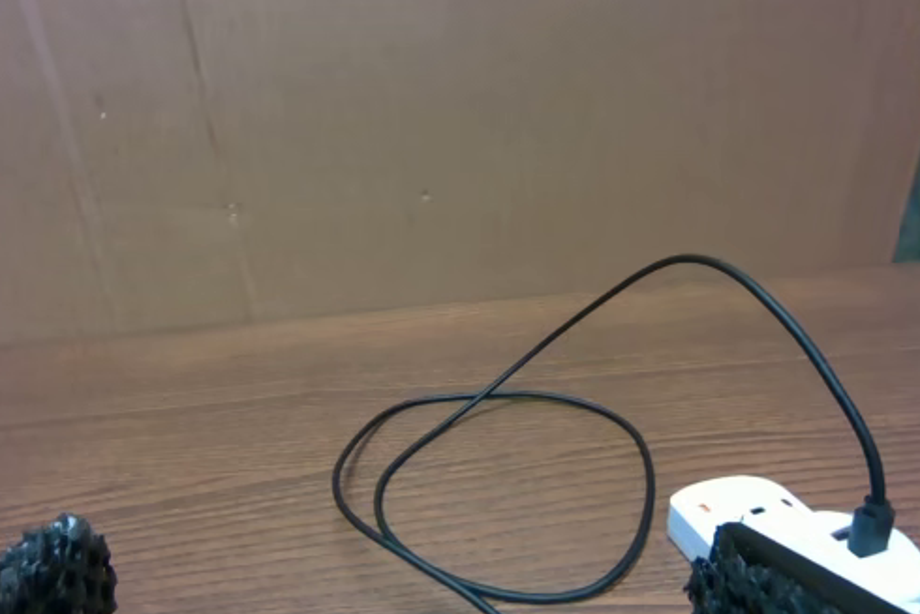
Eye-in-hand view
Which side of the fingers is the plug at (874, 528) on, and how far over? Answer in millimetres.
right 173
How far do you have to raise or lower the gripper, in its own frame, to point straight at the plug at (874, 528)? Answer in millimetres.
down 92
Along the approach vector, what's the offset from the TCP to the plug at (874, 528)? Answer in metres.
0.105
